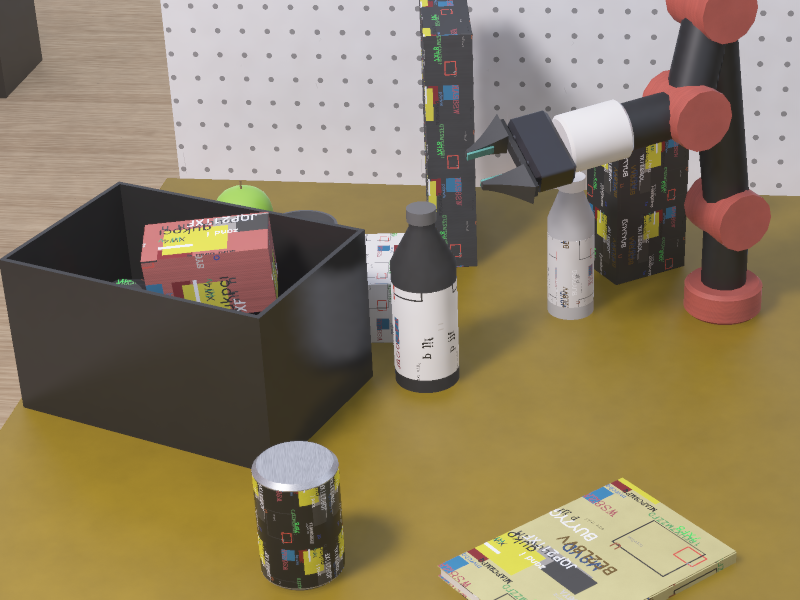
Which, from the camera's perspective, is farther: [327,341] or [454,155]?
[454,155]

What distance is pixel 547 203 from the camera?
2.159m

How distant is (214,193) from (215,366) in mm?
638

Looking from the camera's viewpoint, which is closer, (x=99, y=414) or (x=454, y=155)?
(x=99, y=414)

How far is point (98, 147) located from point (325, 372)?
9.248ft

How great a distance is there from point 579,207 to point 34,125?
2.965 meters

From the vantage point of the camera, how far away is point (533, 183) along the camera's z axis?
1.669m

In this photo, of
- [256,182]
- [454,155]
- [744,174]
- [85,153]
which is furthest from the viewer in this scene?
[85,153]

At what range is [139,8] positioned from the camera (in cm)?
536.3

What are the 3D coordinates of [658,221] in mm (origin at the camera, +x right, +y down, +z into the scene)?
(291, -88, 1950)

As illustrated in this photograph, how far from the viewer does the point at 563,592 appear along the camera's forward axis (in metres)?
1.458

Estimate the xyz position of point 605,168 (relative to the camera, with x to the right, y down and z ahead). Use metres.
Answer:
(0.227, -0.145, 1.917)

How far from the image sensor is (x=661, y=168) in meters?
1.920

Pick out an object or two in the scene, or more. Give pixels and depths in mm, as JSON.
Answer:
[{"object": "bottle", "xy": [571, 253], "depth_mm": 1856}]

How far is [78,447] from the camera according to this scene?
1708 millimetres

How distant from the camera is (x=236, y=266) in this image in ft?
5.485

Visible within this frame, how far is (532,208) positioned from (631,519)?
0.679 metres

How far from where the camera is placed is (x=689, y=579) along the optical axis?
1471mm
